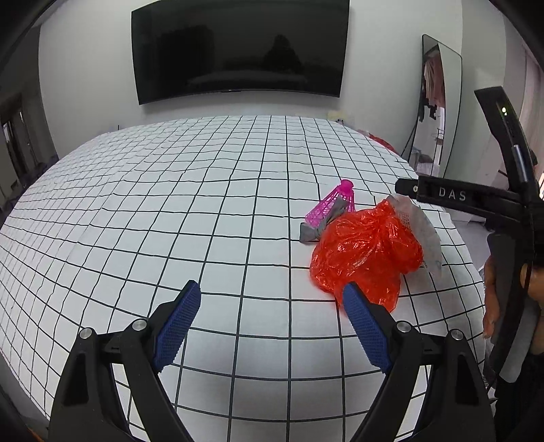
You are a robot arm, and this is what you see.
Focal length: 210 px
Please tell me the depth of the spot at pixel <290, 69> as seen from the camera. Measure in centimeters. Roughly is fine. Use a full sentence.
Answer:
The spot at pixel <290, 69> lies at roughly 101 cm from the camera.
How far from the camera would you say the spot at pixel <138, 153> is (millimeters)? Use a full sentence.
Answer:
From where the picture was taken, the spot at pixel <138, 153> is about 422 mm away.
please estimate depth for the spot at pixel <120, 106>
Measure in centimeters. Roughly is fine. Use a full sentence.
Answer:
The camera is separated from the spot at pixel <120, 106> by 112 cm.
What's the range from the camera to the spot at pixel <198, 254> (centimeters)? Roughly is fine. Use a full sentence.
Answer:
In this image, the depth of the spot at pixel <198, 254> is roughly 23 cm.
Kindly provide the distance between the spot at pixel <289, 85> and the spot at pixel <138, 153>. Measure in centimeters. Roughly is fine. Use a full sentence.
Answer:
distance from the spot at pixel <289, 85> to the spot at pixel <138, 153> is roughly 107 cm
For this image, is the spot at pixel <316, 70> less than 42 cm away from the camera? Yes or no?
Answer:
No
